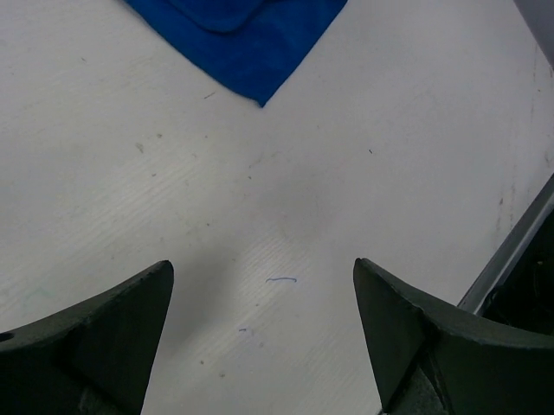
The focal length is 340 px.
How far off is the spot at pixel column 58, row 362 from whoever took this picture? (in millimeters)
Approx. 70 millimeters.
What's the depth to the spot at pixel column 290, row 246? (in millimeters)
Approx. 250 millimeters.
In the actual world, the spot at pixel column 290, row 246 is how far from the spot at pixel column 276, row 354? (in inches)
Approx. 3.0 inches.
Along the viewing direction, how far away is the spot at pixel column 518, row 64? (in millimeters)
Approx. 385 millimeters.
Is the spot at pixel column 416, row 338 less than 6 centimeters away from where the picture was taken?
No.
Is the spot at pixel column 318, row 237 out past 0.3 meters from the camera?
No.
